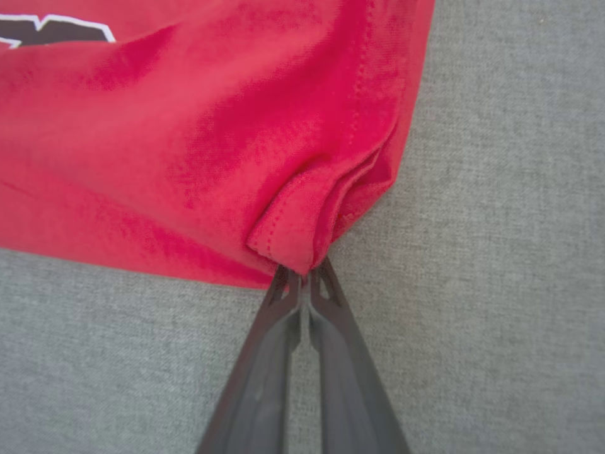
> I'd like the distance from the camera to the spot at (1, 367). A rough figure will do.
4 in.
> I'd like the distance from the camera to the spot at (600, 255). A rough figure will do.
4 in.
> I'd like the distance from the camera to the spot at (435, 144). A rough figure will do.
4 in.
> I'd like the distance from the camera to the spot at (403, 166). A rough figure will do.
4 in.
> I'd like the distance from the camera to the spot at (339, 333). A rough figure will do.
3 in.
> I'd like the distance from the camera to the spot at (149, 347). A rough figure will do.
4 in.
